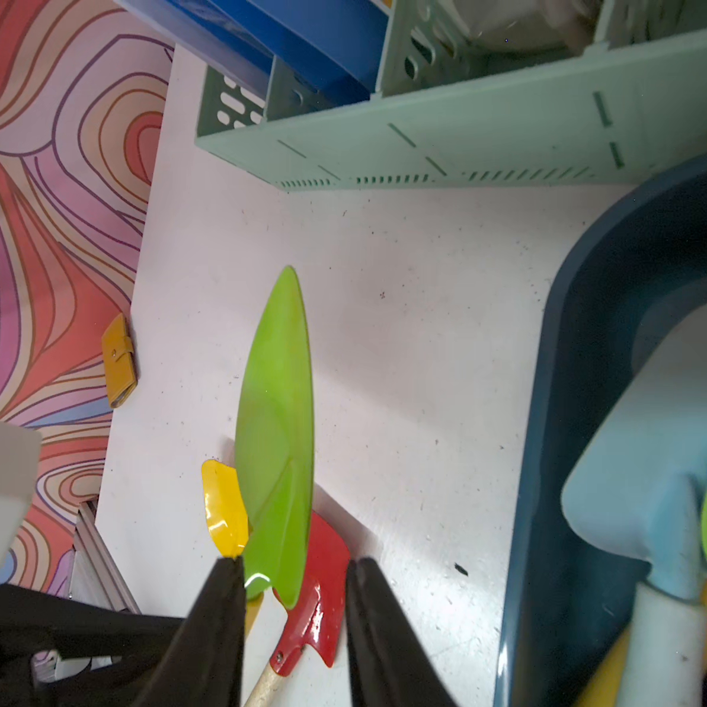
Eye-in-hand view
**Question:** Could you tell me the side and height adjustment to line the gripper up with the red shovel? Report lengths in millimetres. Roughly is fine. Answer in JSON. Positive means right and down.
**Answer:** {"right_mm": 5, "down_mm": 203}

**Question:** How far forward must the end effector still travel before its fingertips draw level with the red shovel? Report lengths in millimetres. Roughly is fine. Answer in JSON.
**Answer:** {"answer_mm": 111}

